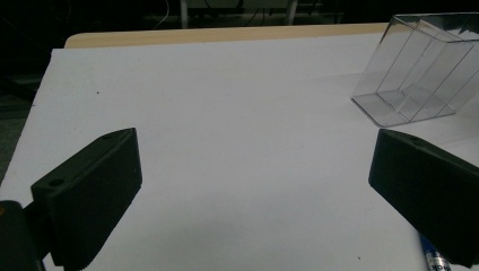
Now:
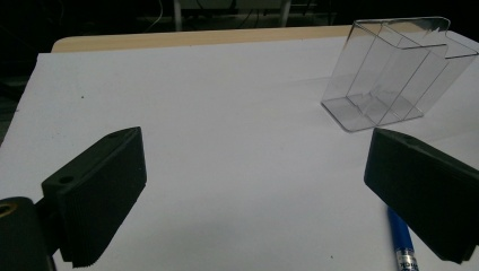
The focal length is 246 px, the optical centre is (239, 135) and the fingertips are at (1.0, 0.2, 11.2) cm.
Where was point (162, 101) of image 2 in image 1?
[176, 97]
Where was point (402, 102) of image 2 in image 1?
[435, 99]
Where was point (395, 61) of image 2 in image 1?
[432, 57]
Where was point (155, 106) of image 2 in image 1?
[170, 102]
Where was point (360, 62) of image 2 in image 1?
[393, 58]
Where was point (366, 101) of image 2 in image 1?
[398, 97]
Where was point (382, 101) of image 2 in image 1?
[413, 98]
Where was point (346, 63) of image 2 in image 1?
[379, 59]
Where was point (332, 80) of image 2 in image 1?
[364, 76]
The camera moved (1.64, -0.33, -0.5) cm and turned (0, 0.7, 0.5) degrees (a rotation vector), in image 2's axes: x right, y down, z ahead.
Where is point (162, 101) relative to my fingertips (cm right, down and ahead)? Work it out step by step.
In image 1: (176, 97)
Lens distortion: small, but there's too little parallax to triangulate reliably
Depth by eye ≈ 28.1 cm
Right of the camera ≈ -8.9 cm
Down from the camera ≈ -4.0 cm
Offset = (right, down, depth) - fingertips = (-8.9, -4.0, 28.1) - (1.0, 0.2, 11.2) = (-9.9, -4.2, 16.9) cm
Would closing now pinch that exact spot? no
